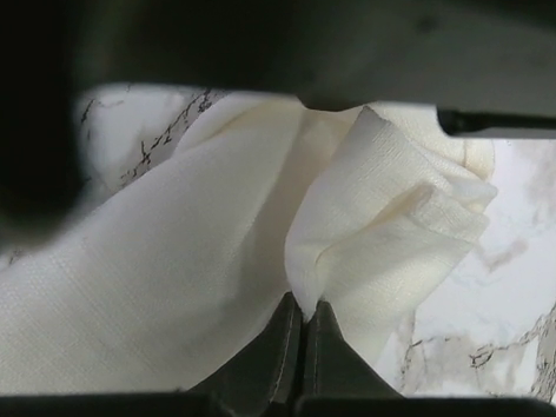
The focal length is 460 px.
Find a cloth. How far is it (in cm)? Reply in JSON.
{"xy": [351, 209], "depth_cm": 13.1}
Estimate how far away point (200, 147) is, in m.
0.137
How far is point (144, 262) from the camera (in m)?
0.131
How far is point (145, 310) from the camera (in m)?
0.132
